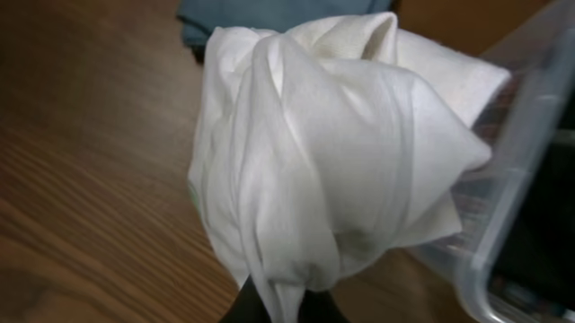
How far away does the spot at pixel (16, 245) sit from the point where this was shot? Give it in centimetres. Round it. 27
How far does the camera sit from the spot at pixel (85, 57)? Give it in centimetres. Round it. 30
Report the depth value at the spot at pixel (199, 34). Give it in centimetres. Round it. 26
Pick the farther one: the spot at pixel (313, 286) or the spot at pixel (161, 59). spot at pixel (161, 59)
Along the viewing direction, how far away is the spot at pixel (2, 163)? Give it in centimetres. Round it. 28
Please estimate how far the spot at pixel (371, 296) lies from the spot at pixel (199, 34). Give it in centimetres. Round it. 30
